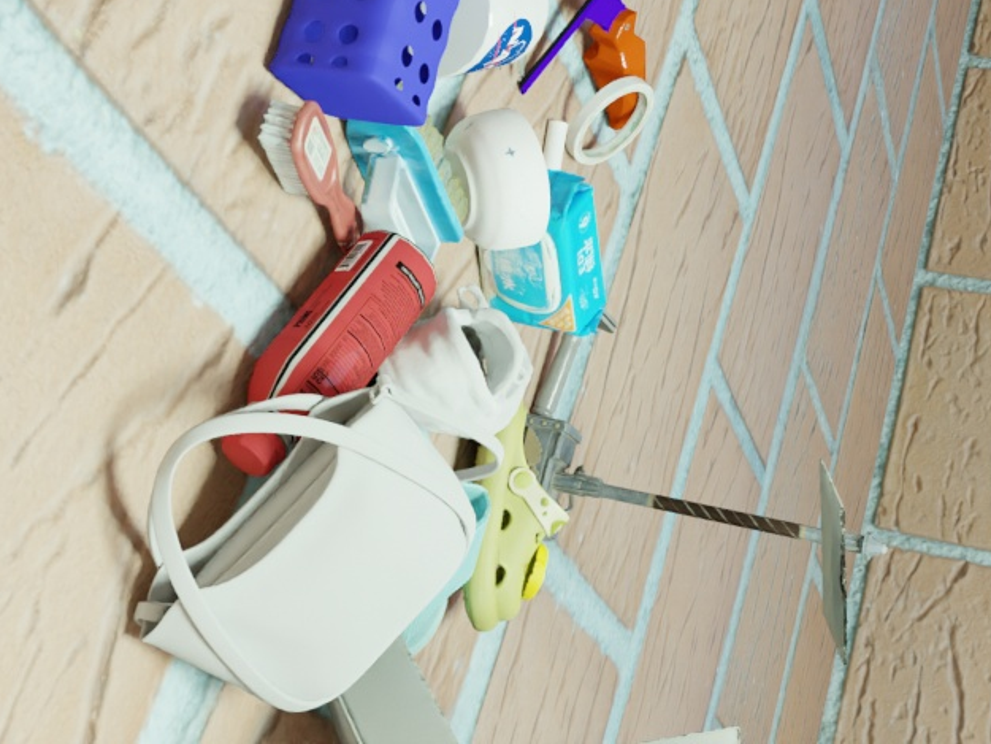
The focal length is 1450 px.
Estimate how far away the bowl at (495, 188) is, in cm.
106.1
